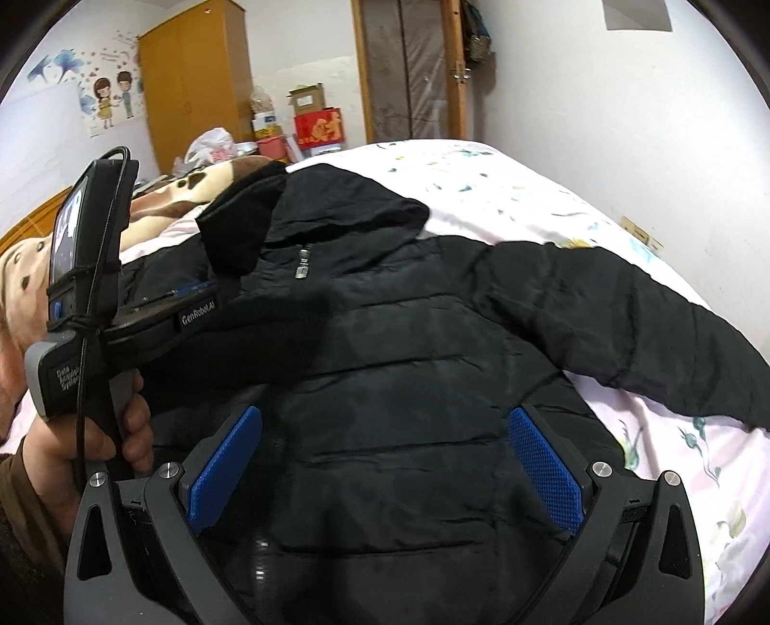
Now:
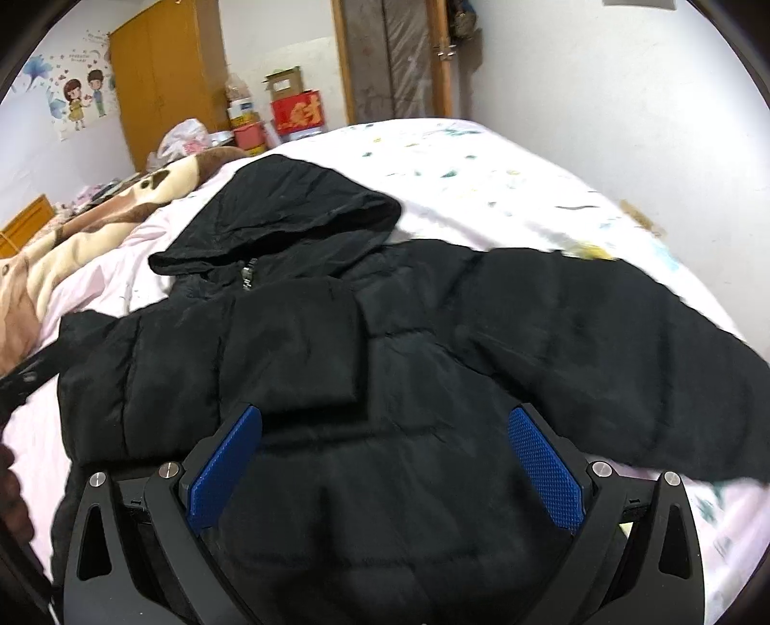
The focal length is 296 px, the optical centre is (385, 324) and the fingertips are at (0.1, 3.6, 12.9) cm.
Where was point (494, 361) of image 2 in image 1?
[503, 309]
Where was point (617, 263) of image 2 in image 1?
[595, 249]
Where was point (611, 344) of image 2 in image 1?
[589, 299]
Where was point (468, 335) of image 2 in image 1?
[484, 294]
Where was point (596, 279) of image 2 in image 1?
[579, 260]
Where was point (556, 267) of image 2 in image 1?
[549, 253]
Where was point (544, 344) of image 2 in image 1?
[539, 297]
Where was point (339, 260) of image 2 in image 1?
[382, 247]
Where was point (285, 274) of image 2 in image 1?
[336, 256]
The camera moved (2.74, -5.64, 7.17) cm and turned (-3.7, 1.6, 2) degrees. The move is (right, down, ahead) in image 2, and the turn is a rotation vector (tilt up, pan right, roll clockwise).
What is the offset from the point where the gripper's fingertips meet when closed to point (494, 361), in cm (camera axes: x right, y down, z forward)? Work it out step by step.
Match in image 1: (503, 309)
Lens distortion: small
Corrected for the turn = (503, 309) rotated by (3.7, -1.6, -2) degrees = (493, 286)
Disparity in y = 286 − 361 = -75 px
Pixels from centre = 286 − 324 = -38 px
Depth = (focal length × move down − pixels from centre × move ahead) ÷ disparity = (296 × (-5.64) − (-38) × 7.17) ÷ (-75) = (-1669.44 − (-272.46)) ÷ (-75) = -1396.98 ÷ (-75) = 18.6 cm
Right of the camera ≈ 7.3 cm
Down from the camera ≈ 2.5 cm
Offset = (right, down, depth) − fingertips = (7.3, 2.5, 18.6) − (0.1, 3.6, 12.9) = (7.2, -1.1, 5.7) cm
Between the fingers? no
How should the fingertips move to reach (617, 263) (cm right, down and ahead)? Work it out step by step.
Match in image 1: (595, 249)
Lens distortion: too large to triangulate
Depth by eye ≈ 18.6 cm
Right of the camera ≈ 19.3 cm
Down from the camera ≈ -5.0 cm
Offset = (right, down, depth) − fingertips = (19.3, -5.0, 18.6) − (0.1, 3.6, 12.9) = (19.2, -8.6, 5.7) cm
Between the fingers? no
